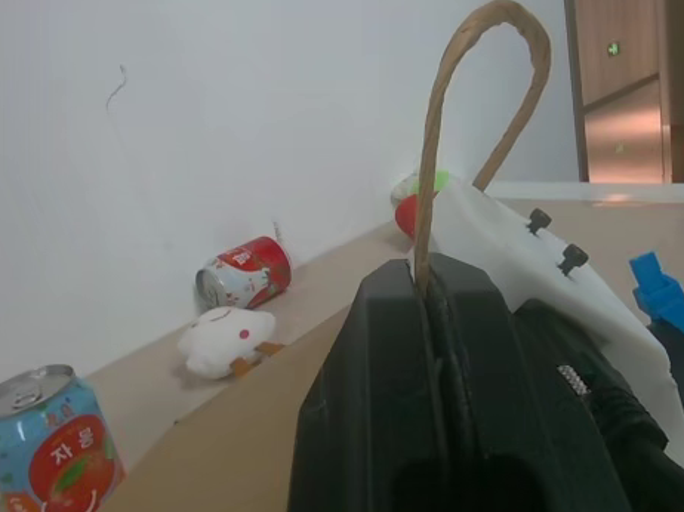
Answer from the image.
Query: From where this photo was taken, how far away is the surface at column 366, row 230?
Result: 32.2 in
Query: distance from the surface at column 187, row 310 to the surface at column 131, row 74?
Result: 9.8 in
Query: So how far away from us is the surface at column 191, row 311 in this picture?
Result: 25.1 in
